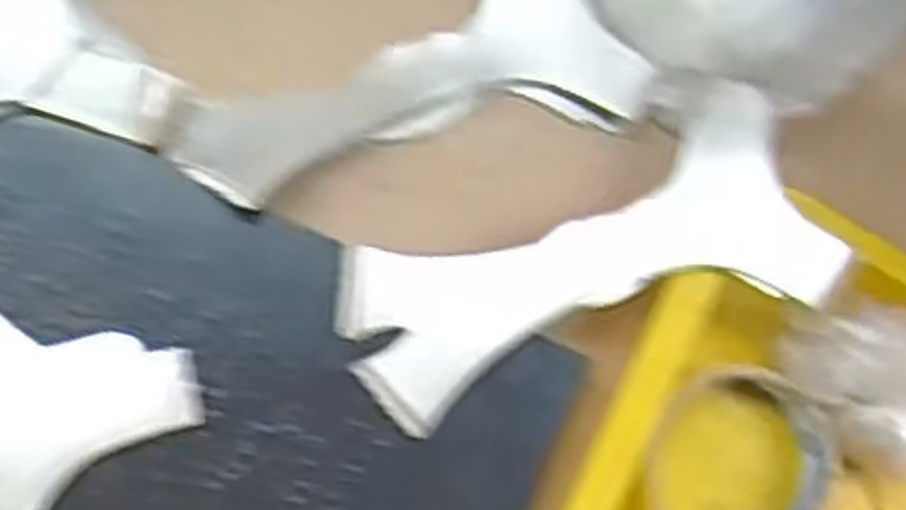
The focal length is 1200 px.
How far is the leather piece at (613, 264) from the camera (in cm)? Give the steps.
Opposite edges: (350, 371), (780, 182)
True size: about 18.3 cm
Size in the image = sqrt((780 - 350)^2 + (371 - 182)^2) = 470 px
Depth = focal length * true size / size in the image = 1200 * 18.3 / 470 = 46.7 cm
